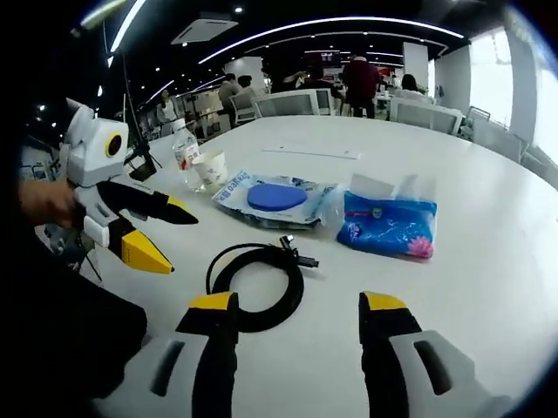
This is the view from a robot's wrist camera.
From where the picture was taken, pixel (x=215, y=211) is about thirty-four centimetres away.
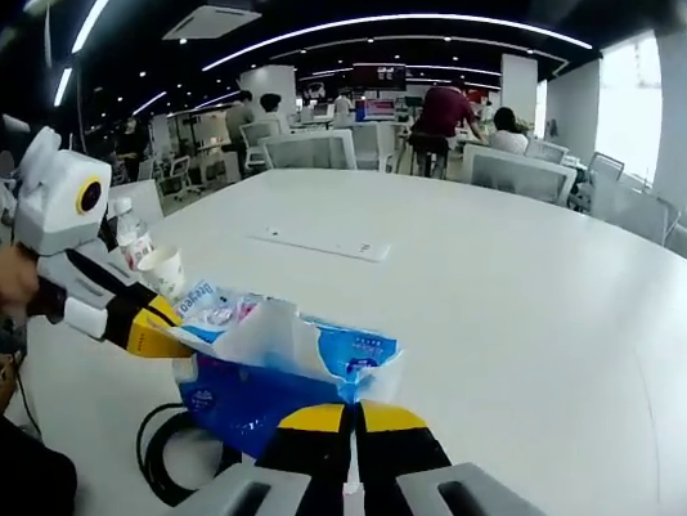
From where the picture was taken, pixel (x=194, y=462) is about seventeen centimetres away.
